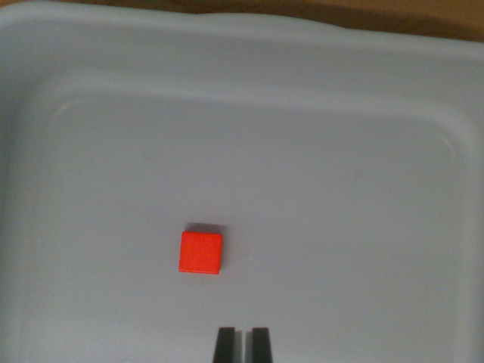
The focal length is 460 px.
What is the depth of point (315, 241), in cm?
53.2
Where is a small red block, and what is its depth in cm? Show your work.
Location: (200, 249)
Opposite edges: (180, 251), (220, 254)
Apparent size = √((220 − 180)² + (254 − 251)²) = 40 px
True size ≈ 4.4 cm
Distance from the camera = focal length × true size / apparent size = 460 × 4.4 / 40 = 50.6 cm
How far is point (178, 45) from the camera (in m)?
0.47
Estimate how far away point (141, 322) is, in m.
0.52
